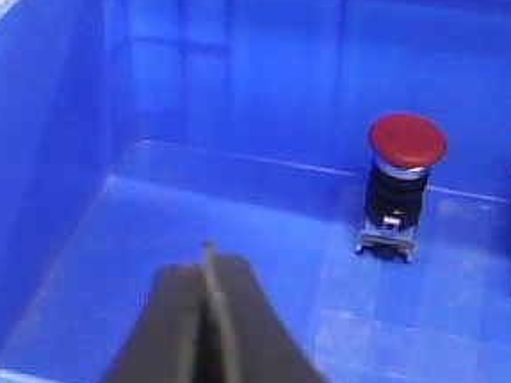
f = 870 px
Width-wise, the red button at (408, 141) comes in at 37 mm.
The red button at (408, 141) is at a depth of 423 mm.
